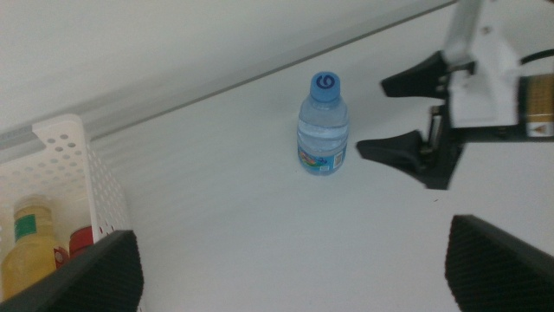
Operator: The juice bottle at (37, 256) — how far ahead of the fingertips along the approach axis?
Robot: 28.2cm.
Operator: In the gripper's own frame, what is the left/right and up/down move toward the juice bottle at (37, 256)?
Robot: Left by 27.9cm, then down by 20.3cm.
